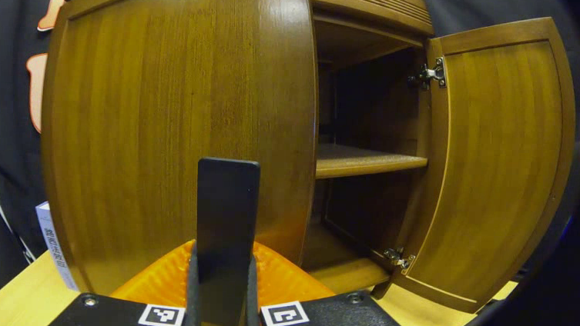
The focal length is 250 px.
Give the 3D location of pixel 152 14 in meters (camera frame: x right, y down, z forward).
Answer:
(-0.095, -0.122, 0.127)

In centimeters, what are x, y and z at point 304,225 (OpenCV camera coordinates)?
(1.0, 4.1, 14.0)

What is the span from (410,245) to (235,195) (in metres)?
0.430

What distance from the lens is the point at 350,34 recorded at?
32.4cm

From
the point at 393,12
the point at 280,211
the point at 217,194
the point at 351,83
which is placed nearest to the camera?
the point at 217,194

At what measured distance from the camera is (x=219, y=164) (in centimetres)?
11.0

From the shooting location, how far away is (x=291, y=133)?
0.133m

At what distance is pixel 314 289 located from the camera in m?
0.096

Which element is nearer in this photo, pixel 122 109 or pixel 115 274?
pixel 122 109

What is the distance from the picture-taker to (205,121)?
0.466ft

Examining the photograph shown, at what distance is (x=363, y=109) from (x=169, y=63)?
491 mm

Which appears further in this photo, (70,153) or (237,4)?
(70,153)

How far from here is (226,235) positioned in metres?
0.114

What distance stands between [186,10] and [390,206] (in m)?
0.506

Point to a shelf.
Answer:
(365, 159)

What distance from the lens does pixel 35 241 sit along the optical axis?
522 millimetres

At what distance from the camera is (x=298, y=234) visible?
14.1 centimetres

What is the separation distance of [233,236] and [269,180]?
0.139 feet
